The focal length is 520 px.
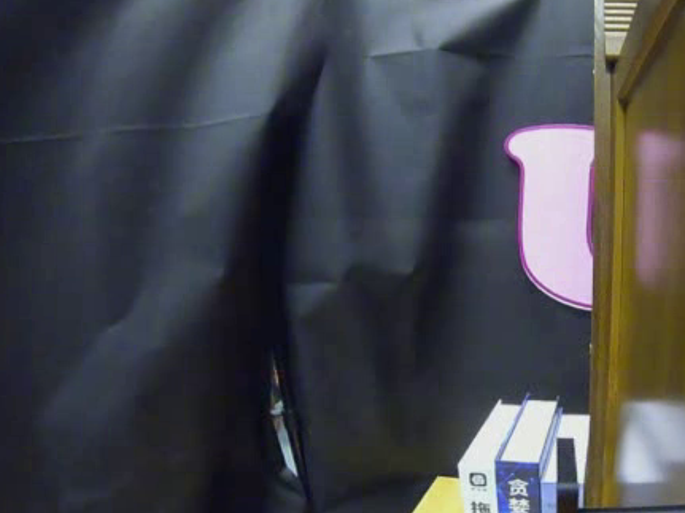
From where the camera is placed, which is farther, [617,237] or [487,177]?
[487,177]

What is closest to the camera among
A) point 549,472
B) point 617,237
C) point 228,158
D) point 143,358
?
point 617,237

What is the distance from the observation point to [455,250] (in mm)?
686

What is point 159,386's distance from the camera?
1.564 feet

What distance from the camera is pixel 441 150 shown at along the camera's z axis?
66.9 cm

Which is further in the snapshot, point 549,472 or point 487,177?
point 487,177

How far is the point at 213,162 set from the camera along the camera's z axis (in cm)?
52.9

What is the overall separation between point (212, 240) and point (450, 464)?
20.01 inches

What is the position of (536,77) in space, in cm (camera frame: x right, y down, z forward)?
(24.4, -29.6, 64.6)

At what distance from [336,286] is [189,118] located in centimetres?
30.0

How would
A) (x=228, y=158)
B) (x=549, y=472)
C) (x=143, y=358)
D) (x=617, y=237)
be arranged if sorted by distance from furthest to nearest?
(x=228, y=158) → (x=143, y=358) → (x=549, y=472) → (x=617, y=237)

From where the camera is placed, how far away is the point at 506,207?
66.4 cm

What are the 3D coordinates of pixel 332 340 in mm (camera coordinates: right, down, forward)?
(-14, 120, 654)

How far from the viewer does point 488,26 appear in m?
0.664

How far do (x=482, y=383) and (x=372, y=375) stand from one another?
0.162m

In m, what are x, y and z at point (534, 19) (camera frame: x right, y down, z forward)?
(0.235, -0.408, 0.648)

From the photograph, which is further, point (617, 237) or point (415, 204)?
point (415, 204)

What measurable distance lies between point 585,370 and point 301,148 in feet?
1.705

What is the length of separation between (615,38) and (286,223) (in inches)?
17.80

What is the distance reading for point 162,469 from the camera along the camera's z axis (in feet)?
1.544

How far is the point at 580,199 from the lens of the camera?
2.002 feet

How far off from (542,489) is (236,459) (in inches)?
15.35

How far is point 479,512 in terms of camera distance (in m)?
0.368
